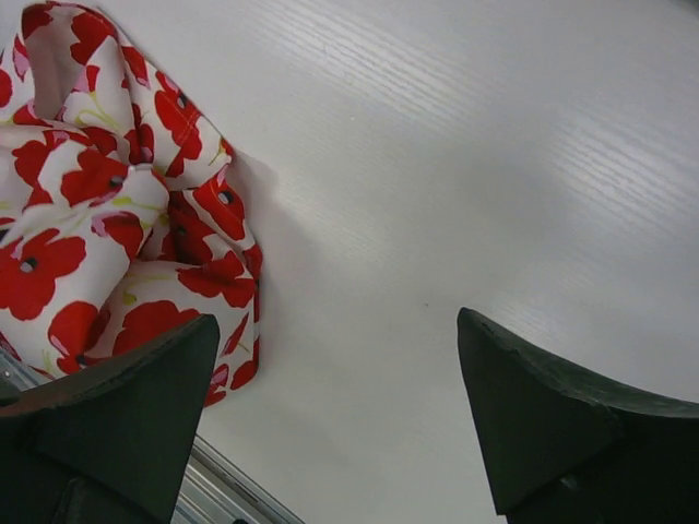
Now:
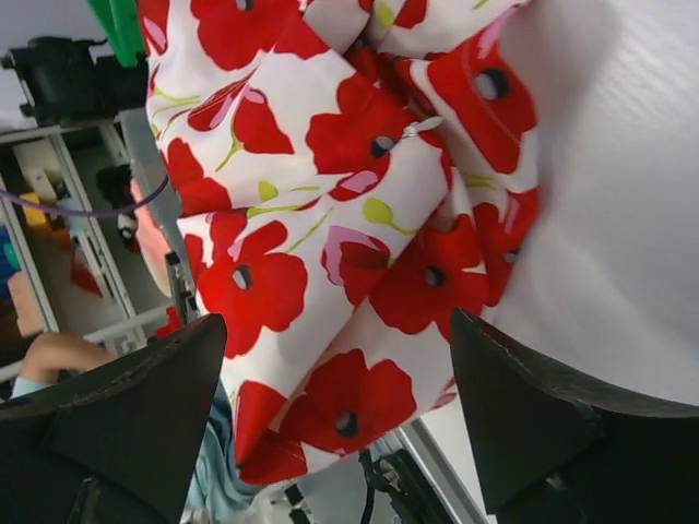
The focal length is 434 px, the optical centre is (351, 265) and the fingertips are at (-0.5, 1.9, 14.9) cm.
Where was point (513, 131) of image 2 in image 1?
[239, 218]
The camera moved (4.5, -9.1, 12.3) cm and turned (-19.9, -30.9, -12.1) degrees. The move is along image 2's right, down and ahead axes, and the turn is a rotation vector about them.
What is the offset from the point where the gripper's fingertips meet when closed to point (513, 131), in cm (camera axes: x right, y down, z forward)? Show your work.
In image 1: (239, 218)
Lens distortion: small
With the camera's turn undone = (239, 218) rotated by (19.9, 30.9, 12.1) degrees = (513, 48)
Parallax in y = 48 - 131 = -83 px
Pixels from centre = 48 - 265 = -217 px
Depth = (focal length × move down - pixels from centre × move ahead) / parallax = (434 × (-9.1) - (-217) × 12.3) / (-83) = (-3949.4 - (-2669.1)) / (-83) = -1280.3 / (-83) = 15.4 cm
Right of the camera = (x - centre x) × depth / focal length = (513 - 351) × 15.4 / 434 = 5.7 cm
Down from the camera = (y - centre y) × depth / focal length = (131 - 265) × 15.4 / 434 = -4.8 cm
Offset = (right, down, depth) - fingertips = (5.7, -4.8, 15.4) - (-0.5, 1.9, 14.9) = (6.2, -6.7, 0.5) cm
Between the fingers? no
